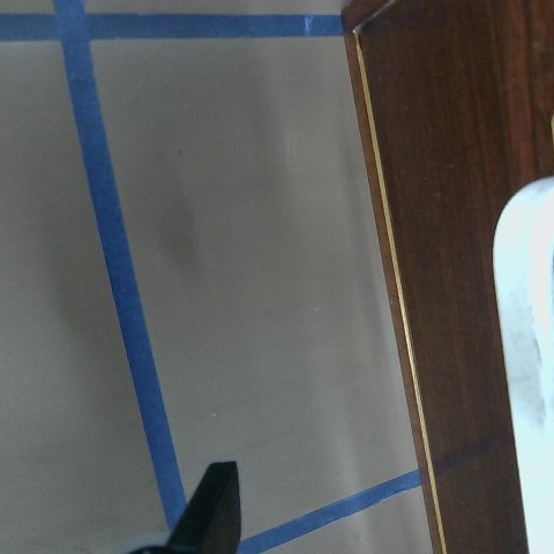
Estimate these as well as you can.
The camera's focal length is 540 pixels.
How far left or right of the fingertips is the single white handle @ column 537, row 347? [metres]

0.03 metres right to line up with the single white handle @ column 537, row 347.

